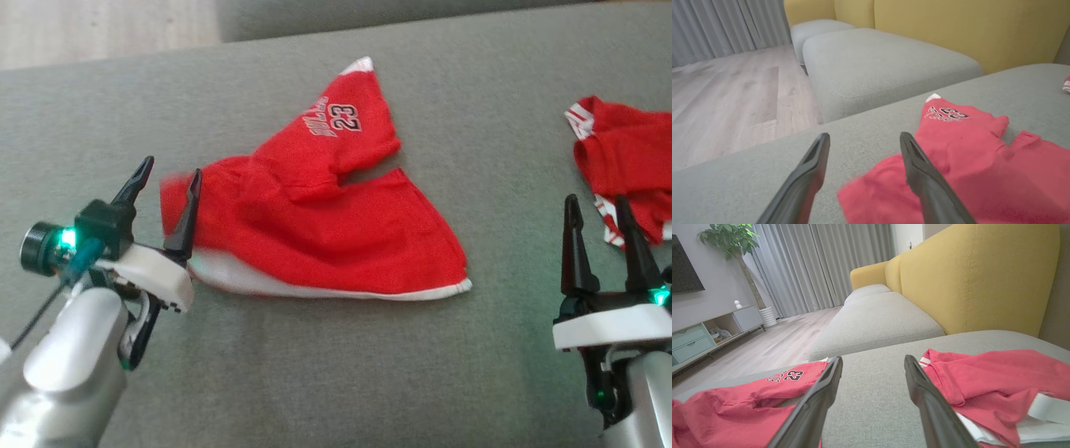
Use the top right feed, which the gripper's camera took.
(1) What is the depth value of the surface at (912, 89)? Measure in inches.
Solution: 21.5 inches
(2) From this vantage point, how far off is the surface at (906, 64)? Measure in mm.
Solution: 604 millimetres
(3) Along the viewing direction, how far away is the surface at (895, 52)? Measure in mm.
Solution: 692 millimetres
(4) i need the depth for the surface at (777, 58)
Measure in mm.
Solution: 2235 millimetres
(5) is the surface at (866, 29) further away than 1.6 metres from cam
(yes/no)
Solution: no
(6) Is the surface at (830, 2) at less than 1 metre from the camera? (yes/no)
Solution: no
